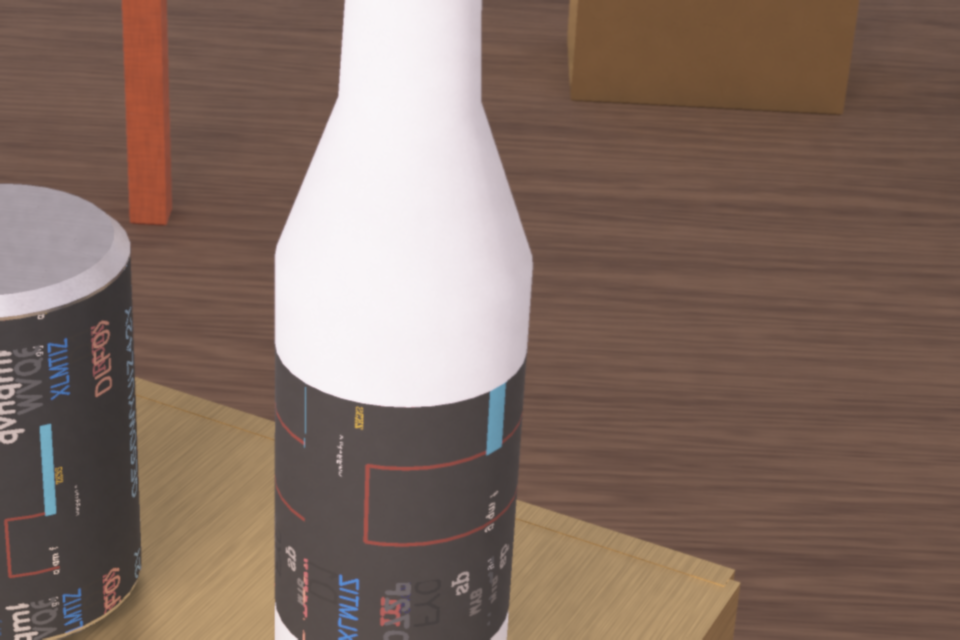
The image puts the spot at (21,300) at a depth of 513 millimetres.
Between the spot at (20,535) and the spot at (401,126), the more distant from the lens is the spot at (20,535).
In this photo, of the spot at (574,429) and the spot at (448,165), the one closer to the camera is the spot at (448,165).
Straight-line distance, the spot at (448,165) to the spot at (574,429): 1857 millimetres.
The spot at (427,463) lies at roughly 473 millimetres from the camera.
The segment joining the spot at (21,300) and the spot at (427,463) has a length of 116 millimetres.
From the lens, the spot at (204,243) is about 2653 millimetres away.
